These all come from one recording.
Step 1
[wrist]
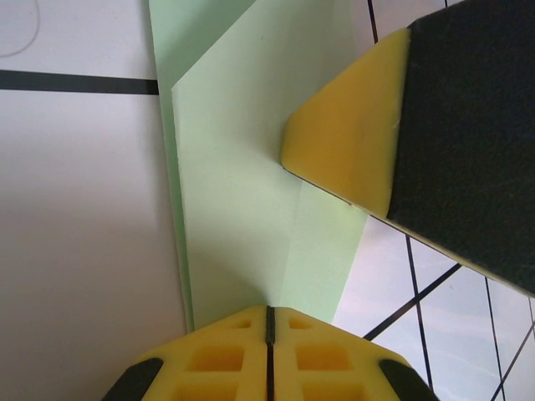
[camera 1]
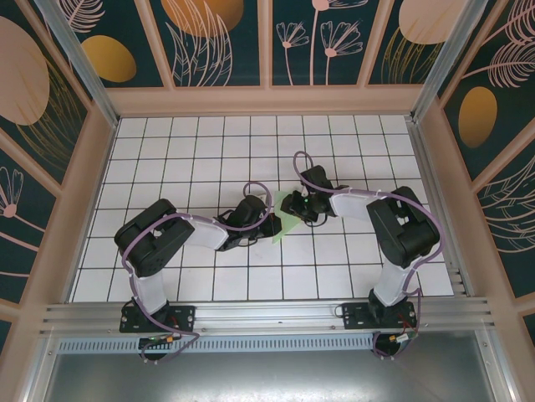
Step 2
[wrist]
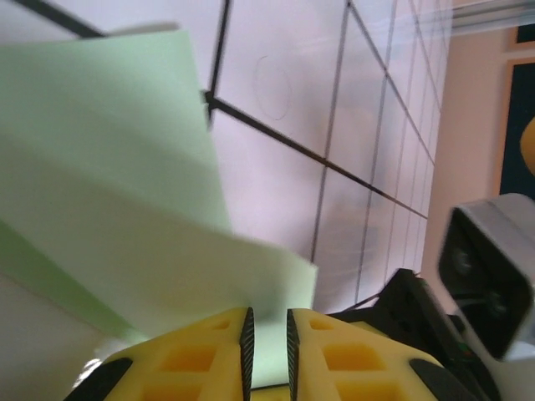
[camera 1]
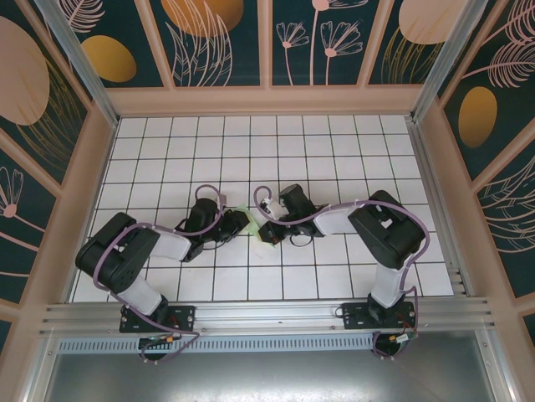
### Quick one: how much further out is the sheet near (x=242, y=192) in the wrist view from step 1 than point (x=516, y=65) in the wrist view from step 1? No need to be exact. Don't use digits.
forty-seven millimetres

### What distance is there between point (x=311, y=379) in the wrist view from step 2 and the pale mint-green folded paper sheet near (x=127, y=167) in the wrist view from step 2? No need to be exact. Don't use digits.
sixty-six millimetres

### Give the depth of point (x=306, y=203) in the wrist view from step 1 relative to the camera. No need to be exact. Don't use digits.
one hundred fifteen millimetres

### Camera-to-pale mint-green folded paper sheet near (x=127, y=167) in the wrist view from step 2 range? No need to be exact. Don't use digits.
eighty-six millimetres

